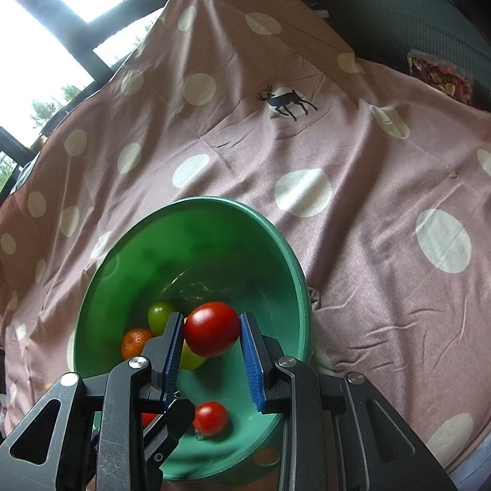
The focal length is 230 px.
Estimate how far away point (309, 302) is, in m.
0.099
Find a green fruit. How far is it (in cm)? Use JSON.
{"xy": [159, 311], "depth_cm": 20.8}
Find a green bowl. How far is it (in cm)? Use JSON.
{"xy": [197, 251], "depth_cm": 23.2}
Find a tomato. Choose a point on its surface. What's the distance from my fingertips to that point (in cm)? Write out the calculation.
Where the fingertips would meet: pixel (214, 323), depth ≈ 12.9 cm
Tomato: pixel (212, 328), depth ≈ 11.0 cm
Forward = object depth - fingertip depth = 11.0 - 12.9 = -1.9 cm
Right of the fingertips ≈ -0.1 cm
Down from the fingertips ≈ -0.3 cm
Straight-line distance = sqrt(forward^2 + right^2 + down^2) = sqrt((-1.9)^2 + (-0.1)^2 + (-0.3)^2) = 1.9 cm
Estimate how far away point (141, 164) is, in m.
0.415
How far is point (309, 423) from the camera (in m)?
0.049
